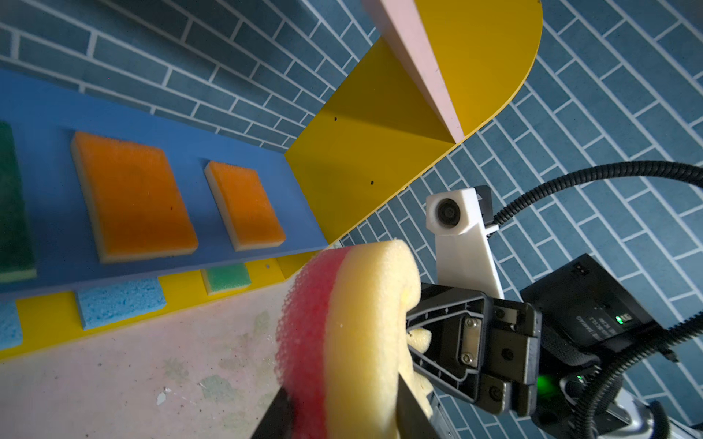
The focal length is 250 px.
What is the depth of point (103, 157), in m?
0.224
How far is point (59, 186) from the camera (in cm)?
20.6
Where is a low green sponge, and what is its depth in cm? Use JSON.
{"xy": [223, 279], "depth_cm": 39.7}
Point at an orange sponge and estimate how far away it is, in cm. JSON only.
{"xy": [140, 221], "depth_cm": 22.0}
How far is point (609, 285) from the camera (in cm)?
17.0
